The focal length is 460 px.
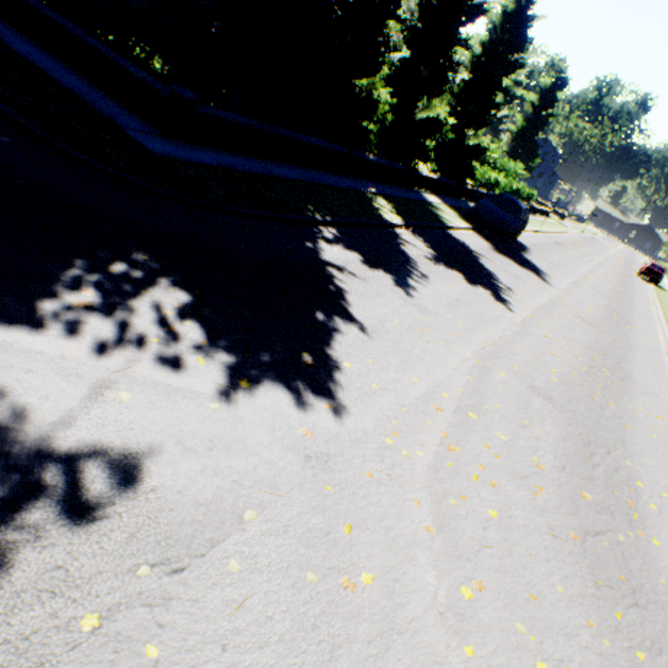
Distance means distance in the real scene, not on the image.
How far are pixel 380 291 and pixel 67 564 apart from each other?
6.48m

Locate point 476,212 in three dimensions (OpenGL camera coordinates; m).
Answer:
(6.11, 5.13, -19.77)

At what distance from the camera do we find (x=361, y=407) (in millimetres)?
4941

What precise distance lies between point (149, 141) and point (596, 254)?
40.8 metres

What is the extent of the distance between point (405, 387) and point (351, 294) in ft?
7.69

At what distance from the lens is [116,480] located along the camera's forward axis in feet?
10.2

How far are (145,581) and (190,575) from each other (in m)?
0.25

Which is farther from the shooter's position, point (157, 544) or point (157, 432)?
point (157, 432)

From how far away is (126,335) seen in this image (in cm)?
438

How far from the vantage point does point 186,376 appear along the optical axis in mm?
4239

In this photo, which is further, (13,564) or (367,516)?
(367,516)

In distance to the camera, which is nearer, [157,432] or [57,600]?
[57,600]

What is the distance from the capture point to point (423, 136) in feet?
62.5

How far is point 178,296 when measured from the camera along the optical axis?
5.32 m

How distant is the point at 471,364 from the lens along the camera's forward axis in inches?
285

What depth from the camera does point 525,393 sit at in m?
7.21

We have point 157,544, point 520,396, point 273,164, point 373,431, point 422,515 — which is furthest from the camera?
point 273,164

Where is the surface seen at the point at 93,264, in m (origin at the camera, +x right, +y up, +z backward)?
(-2.51, 0.71, -5.15)

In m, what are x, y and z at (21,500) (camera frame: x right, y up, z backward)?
(-1.79, -0.97, -2.75)

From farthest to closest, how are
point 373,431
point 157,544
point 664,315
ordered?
1. point 664,315
2. point 373,431
3. point 157,544

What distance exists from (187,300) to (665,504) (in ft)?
22.6

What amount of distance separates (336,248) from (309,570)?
7.05 meters

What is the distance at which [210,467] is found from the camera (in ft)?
11.4
